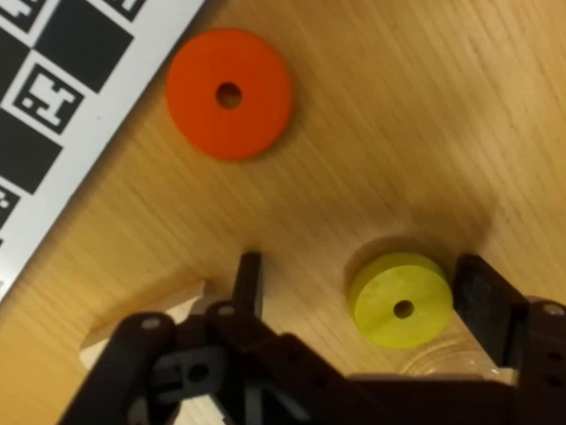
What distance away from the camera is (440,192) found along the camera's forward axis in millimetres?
153

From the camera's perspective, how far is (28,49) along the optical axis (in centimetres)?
12.4

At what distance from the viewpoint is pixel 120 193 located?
0.15 m

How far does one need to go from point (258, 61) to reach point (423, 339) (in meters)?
0.11

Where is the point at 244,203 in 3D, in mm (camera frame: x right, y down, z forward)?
(-13, -3, 153)

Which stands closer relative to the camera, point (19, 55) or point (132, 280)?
point (19, 55)

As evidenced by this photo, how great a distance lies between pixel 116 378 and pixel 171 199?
0.07 m

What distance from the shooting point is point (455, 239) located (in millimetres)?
160

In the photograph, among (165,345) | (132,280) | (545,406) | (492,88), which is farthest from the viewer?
(132,280)

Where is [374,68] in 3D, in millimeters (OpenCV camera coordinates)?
(28, -44, 137)

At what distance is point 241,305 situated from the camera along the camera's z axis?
0.12m

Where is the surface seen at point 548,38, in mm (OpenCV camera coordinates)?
(80, -52, 135)

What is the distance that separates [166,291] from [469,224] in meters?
0.11

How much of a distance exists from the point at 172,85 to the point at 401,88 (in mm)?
69

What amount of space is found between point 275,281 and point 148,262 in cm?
4.6

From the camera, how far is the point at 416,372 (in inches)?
7.19

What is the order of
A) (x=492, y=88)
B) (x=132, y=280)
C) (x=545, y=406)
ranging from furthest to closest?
(x=132, y=280)
(x=492, y=88)
(x=545, y=406)

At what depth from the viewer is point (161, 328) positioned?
0.356 feet

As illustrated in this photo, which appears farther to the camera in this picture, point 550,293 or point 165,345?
point 550,293

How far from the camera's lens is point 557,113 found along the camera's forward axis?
5.67 inches

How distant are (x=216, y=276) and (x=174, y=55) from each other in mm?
77

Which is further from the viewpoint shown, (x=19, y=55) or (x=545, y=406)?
(x=19, y=55)

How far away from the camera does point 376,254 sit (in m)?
0.16
